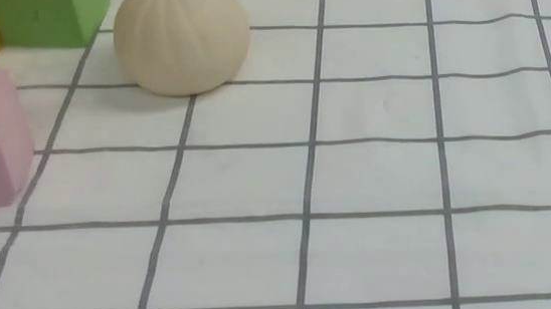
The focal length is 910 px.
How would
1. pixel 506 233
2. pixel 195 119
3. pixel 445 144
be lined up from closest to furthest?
pixel 506 233 < pixel 445 144 < pixel 195 119

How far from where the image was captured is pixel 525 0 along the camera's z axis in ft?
1.316

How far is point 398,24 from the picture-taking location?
0.397m

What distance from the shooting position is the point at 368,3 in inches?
16.25

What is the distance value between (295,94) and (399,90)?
0.041 m

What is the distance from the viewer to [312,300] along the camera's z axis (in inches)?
11.14

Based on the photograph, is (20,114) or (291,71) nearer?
(20,114)

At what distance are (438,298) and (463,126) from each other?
0.086m

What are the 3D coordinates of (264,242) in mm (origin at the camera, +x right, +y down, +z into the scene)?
(-3, 29, 304)

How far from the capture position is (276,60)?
38.6 cm

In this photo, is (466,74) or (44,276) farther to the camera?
(466,74)

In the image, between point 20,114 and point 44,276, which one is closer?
point 44,276

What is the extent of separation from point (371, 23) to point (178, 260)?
0.151 m

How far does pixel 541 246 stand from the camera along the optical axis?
28.7 centimetres

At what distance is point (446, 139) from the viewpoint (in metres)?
0.334

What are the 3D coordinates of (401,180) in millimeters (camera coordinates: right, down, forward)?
(44, 9, 320)

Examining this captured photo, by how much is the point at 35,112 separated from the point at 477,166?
0.172m

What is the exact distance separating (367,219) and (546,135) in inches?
3.09

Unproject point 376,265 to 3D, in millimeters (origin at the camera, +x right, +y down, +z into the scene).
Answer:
(32, 36, 291)

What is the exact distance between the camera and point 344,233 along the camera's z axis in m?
0.303

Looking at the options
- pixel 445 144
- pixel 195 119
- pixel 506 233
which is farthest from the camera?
pixel 195 119

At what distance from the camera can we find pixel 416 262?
28.9 centimetres

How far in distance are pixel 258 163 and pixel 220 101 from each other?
0.042 meters
